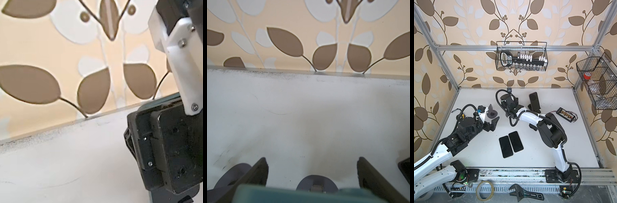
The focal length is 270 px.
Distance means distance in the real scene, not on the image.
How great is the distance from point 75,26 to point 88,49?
0.148ft

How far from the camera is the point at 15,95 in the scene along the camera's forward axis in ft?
1.91

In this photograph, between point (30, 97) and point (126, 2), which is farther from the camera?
point (30, 97)

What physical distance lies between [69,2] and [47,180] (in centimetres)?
28.4

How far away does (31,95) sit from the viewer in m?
0.59

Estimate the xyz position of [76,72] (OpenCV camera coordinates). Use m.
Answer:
(-0.042, -0.048, 0.590)

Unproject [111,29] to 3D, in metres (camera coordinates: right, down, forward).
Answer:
(0.026, -0.125, 0.568)

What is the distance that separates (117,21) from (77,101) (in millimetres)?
173

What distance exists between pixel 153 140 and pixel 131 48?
0.40 m

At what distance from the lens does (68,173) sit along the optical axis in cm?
48.8

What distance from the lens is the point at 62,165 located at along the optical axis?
50.5cm

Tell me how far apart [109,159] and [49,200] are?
0.12 meters

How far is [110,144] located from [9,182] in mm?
177

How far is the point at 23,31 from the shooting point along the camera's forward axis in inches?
21.15

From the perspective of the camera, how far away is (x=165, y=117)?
20.3 cm

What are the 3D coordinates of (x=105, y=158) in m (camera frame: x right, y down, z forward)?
(0.009, 0.097, 0.503)

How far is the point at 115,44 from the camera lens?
583mm

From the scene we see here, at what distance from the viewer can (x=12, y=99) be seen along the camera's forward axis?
0.58m

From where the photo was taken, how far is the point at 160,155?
210 mm
